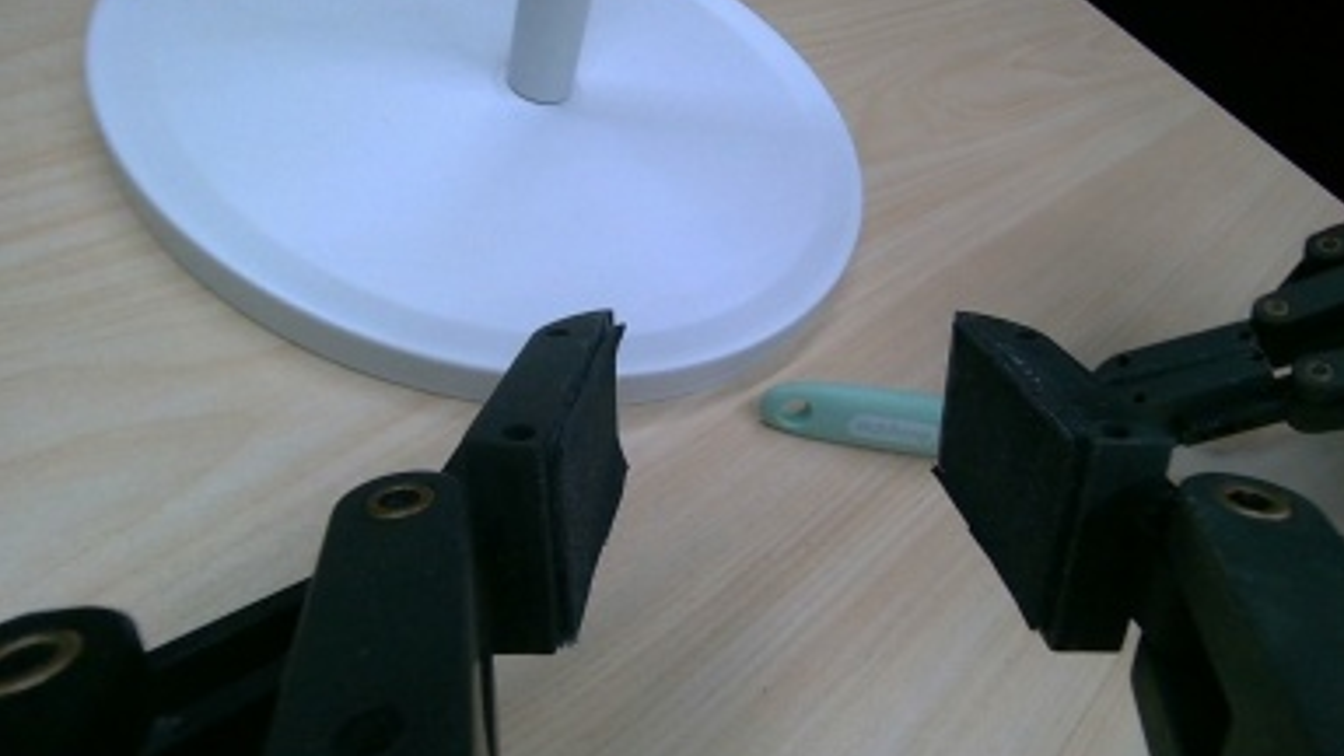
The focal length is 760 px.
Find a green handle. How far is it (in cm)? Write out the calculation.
Position in the image: (866, 418)
Edge pixels: (846, 444), (854, 385)
Size in the image = √((854 - 846)² + (444 - 385)²) = 60 px
Actual size ≈ 1.5 cm
Depth = focal length · actual size / size in the image = 760 · 1.5 / 60 = 19.0 cm
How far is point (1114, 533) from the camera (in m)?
0.078
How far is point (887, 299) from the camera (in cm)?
23.8
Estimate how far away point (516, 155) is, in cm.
20.2
